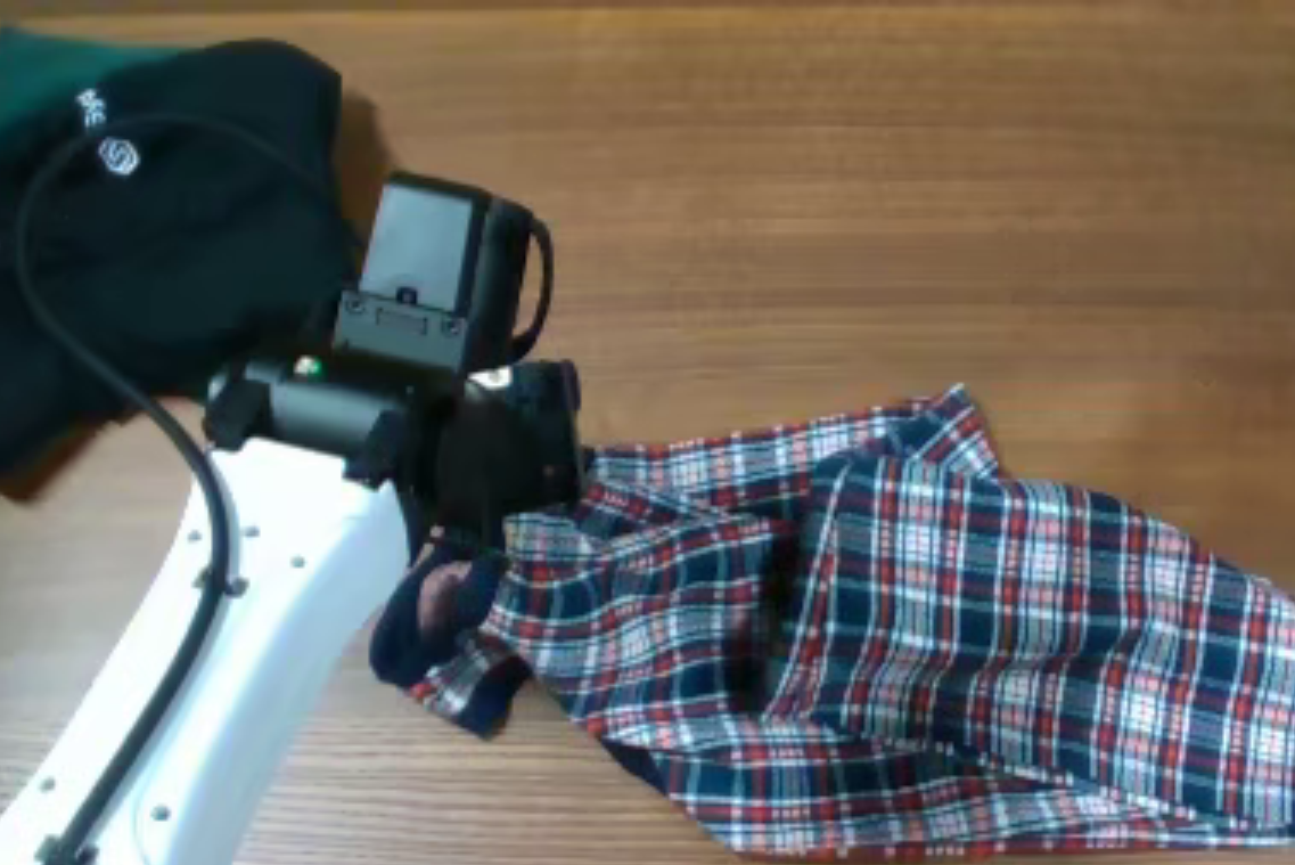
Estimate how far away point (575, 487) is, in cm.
71.2
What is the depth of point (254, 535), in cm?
49.4
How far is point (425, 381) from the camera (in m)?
0.535
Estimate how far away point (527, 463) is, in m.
0.712
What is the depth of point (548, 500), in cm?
71.3
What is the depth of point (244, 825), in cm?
48.0
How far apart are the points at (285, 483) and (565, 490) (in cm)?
21.6
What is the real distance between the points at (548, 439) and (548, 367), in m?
0.032
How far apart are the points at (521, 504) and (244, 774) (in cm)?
26.6
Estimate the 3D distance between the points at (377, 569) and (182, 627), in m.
0.074
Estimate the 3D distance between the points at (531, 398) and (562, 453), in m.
0.028
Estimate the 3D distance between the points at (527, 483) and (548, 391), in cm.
4.3
